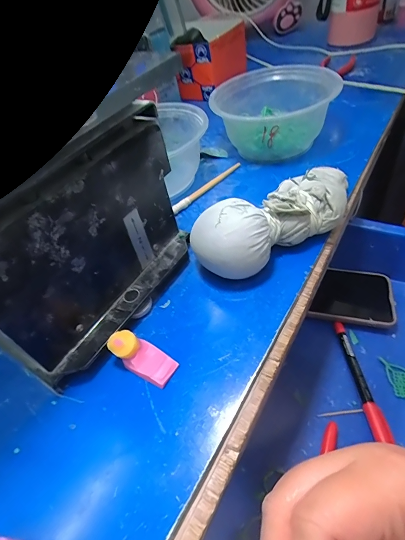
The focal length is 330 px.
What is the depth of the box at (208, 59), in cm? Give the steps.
Edge pixels: (207, 18), (207, 100)
Physical size ≈ 12.9 cm
Size in pixels = 100 - 18 = 82 px
Depth = focal length · physical size / size in pixels = 330 · 12.9 / 82 = 51.9 cm
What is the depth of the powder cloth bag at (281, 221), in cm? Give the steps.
Edge pixels: (198, 260), (345, 174)
Physical size ≈ 13.7 cm
Size in pixels = √((345 - 198)² + (260 - 174)²) = 170 px
Depth = focal length · physical size / size in pixels = 330 · 13.7 / 170 = 26.6 cm
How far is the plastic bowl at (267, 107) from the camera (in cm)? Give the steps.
Edge pixels: (210, 94), (339, 94)
Physical size ≈ 14.6 cm
Size in pixels = 339 - 210 = 129 px
Depth = focal length · physical size / size in pixels = 330 · 14.6 / 129 = 37.3 cm
